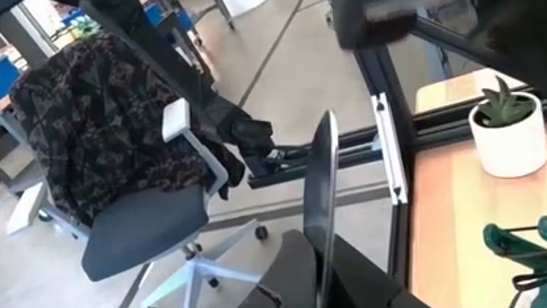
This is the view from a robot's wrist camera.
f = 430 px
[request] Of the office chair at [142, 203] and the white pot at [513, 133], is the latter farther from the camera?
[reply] no
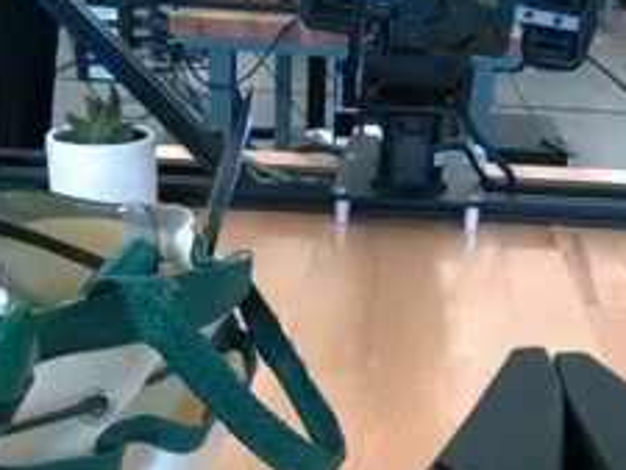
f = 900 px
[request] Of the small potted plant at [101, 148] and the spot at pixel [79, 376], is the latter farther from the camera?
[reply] no
